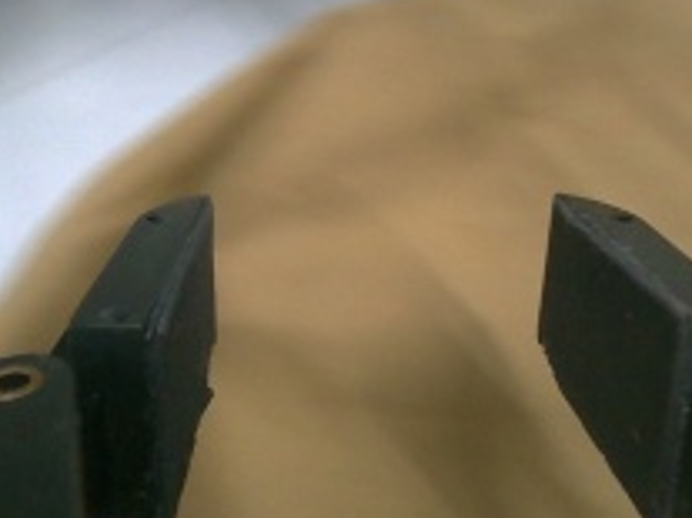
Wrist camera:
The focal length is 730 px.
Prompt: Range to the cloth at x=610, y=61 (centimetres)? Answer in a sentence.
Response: From the lens, the cloth at x=610, y=61 is about 18.7 cm away.

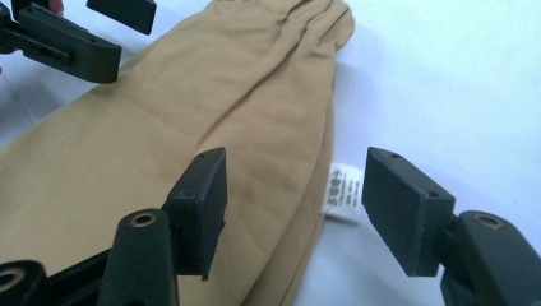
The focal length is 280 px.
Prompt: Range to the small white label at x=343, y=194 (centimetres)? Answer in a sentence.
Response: From the lens, the small white label at x=343, y=194 is about 12.7 cm away.

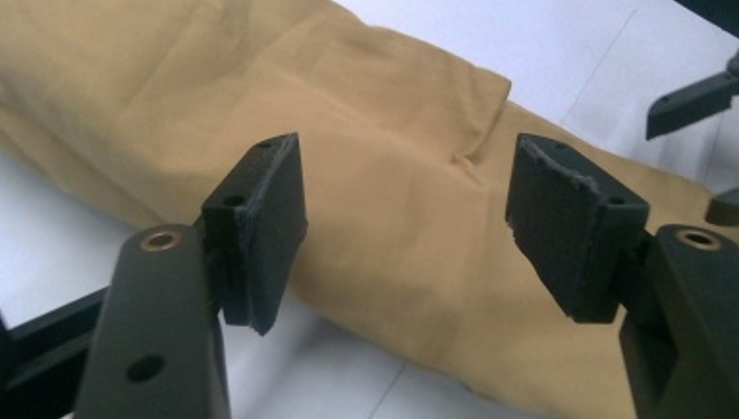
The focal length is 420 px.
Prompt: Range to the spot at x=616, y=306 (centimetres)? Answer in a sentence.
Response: From the lens, the spot at x=616, y=306 is about 8.5 cm away.

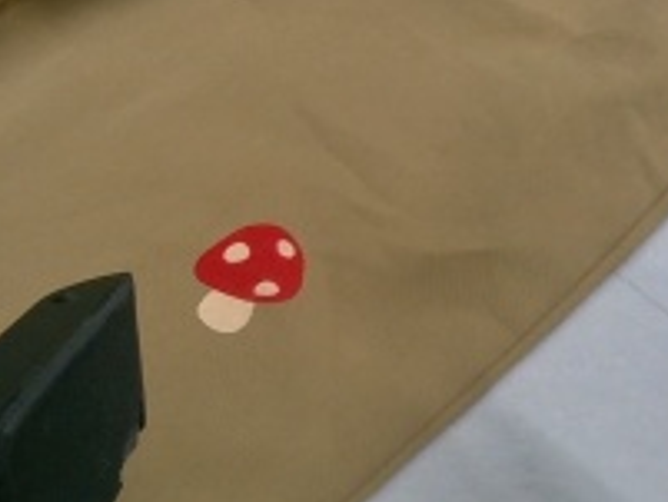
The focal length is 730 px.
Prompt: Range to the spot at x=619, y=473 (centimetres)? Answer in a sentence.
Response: From the lens, the spot at x=619, y=473 is about 13.0 cm away.

